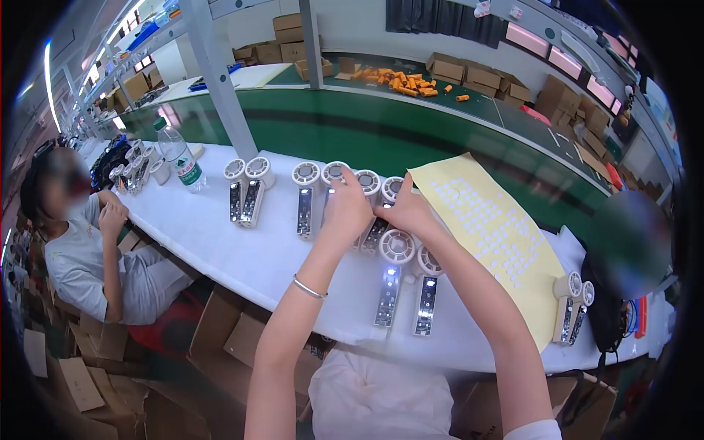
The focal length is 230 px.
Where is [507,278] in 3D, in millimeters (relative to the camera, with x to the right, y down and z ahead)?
(321, 108, 350)

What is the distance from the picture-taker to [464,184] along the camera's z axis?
0.471m

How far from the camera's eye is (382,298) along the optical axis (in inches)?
12.47

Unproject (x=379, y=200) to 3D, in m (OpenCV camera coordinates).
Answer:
(0.065, -0.044, 0.423)

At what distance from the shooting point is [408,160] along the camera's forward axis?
730mm

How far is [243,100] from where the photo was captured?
34.65 inches

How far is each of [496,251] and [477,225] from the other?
0.068 m

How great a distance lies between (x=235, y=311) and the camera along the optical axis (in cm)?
88.8

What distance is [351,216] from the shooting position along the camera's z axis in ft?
0.953

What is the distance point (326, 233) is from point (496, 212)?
1.287ft

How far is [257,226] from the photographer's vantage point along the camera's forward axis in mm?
428

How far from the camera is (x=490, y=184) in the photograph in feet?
1.554

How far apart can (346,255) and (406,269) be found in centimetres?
10.7

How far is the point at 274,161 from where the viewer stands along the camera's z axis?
20.49 inches

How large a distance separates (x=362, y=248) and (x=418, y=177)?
223 millimetres

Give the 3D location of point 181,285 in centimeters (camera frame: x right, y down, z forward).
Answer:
(-69.6, 26.4, 74.6)
